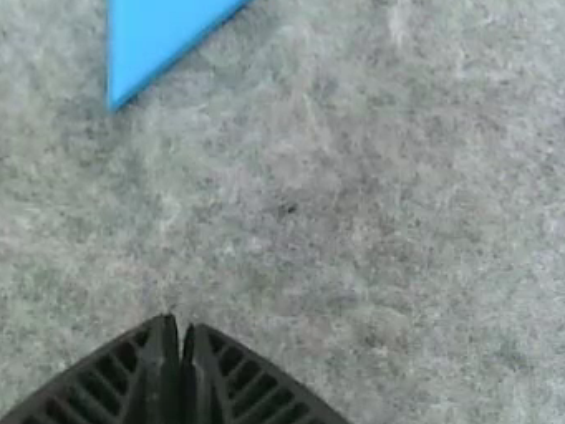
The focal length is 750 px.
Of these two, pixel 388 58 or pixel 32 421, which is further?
pixel 388 58

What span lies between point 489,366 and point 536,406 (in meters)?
0.015

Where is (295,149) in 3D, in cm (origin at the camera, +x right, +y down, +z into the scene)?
(0.3, -1.4, 17.4)

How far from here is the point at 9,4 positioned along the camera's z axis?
0.509 ft

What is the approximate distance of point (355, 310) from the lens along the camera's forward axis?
0.568ft

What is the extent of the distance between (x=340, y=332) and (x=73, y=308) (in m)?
0.060

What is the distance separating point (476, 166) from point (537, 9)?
0.049 metres

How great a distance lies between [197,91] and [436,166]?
0.062 metres

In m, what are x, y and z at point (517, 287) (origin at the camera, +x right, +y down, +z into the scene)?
(0.057, 0.018, 0.191)

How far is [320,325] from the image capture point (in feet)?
0.556

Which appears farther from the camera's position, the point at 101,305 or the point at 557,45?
the point at 557,45

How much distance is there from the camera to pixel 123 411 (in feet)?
0.351

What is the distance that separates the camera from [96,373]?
11.4 centimetres

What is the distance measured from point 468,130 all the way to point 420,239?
1.25 inches

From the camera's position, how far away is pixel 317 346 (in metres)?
0.168

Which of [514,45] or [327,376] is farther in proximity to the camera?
[514,45]

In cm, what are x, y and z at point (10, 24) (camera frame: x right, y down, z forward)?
(-5.7, -4.0, 15.4)

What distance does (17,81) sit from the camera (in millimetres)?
153

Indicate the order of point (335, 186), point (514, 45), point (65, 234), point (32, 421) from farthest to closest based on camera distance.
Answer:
point (514, 45) > point (335, 186) > point (65, 234) > point (32, 421)

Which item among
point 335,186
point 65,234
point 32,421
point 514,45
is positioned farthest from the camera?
point 514,45

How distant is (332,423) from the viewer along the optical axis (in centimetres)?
10.4

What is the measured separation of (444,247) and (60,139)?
93 mm

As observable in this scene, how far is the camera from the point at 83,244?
153mm
